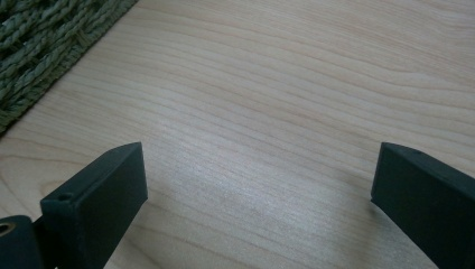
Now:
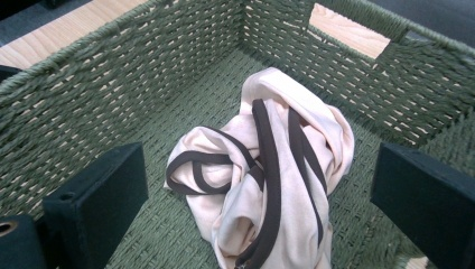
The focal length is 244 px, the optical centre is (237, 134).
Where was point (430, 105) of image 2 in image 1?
out of view
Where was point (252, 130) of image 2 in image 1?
out of view
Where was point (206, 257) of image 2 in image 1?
out of view
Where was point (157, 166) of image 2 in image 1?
out of view
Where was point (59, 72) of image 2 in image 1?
out of view
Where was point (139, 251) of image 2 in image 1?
out of view
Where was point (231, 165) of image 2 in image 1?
out of view
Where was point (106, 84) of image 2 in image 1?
out of view
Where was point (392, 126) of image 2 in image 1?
out of view
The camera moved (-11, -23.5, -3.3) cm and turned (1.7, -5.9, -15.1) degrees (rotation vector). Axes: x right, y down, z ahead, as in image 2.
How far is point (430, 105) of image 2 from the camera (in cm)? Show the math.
Same point in image 1: out of view, so can't triangulate
Estimated depth ≈ 22.5 cm
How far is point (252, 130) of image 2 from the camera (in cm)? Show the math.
Same point in image 1: out of view, so can't triangulate
Estimated depth ≈ 23.8 cm
